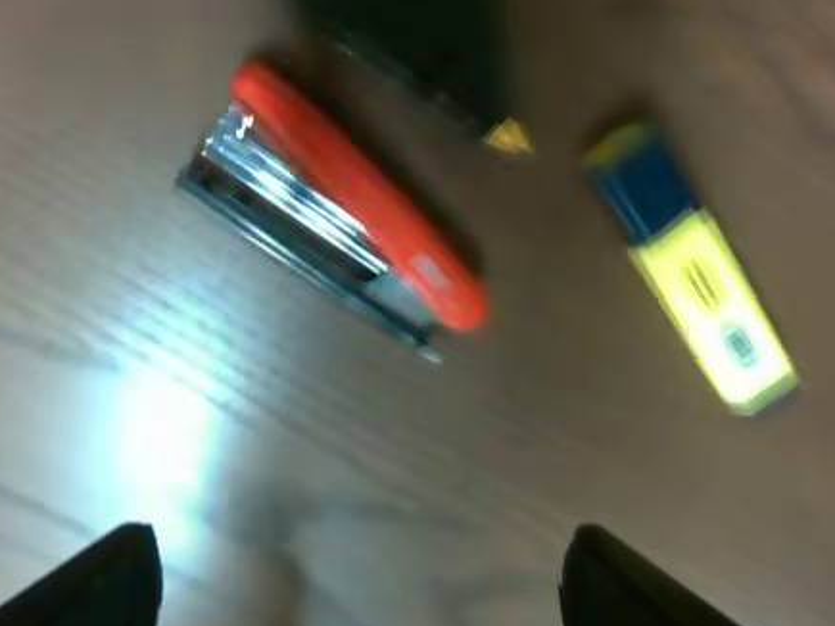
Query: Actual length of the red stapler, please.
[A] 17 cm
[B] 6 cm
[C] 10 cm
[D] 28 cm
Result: C
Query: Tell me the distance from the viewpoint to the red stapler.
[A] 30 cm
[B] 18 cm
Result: B
